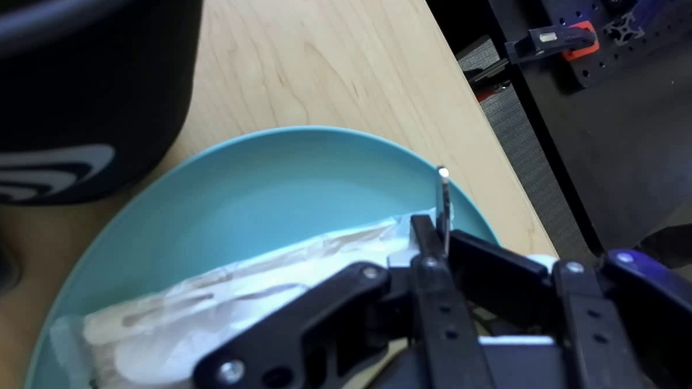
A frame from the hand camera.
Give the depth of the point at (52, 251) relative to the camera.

~19.8 centimeters.

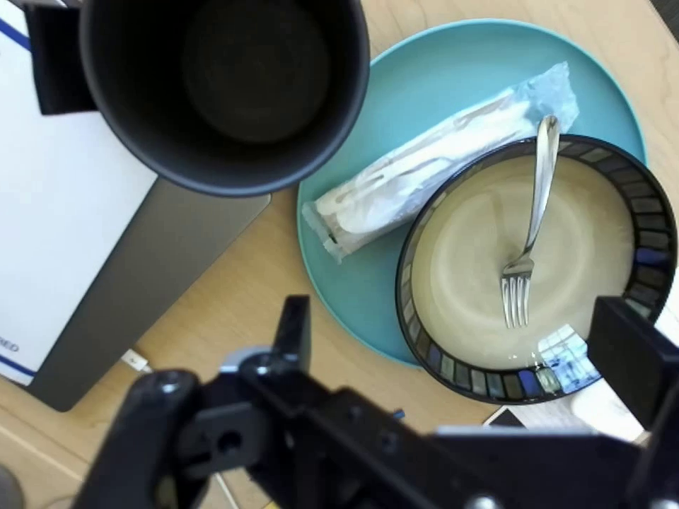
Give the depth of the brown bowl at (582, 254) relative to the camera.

~40.7 centimeters.

